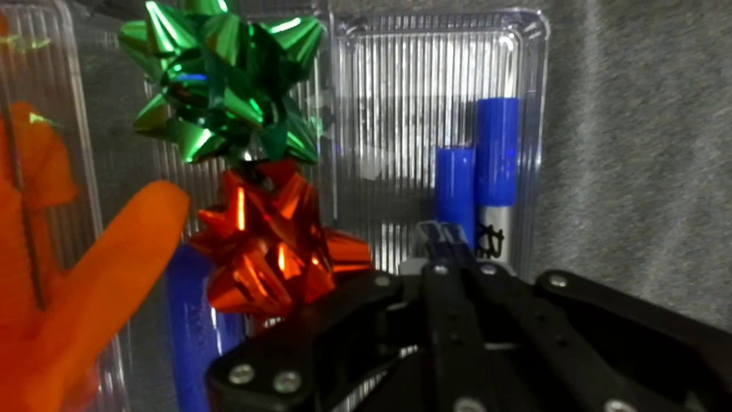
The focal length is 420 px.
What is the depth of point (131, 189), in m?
0.195
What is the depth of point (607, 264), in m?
0.198
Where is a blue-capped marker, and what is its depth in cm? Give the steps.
Pixel: (496, 116)
Endpoints: (475, 179), (516, 180)
Size in the image = √((516 - 475)² + (180 - 179)²) = 41 px
Actual size ≈ 1.7 cm
Distance = focal length × actual size / size in the image = 420 × 1.7 / 41 = 17.4 cm
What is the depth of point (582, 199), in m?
0.192
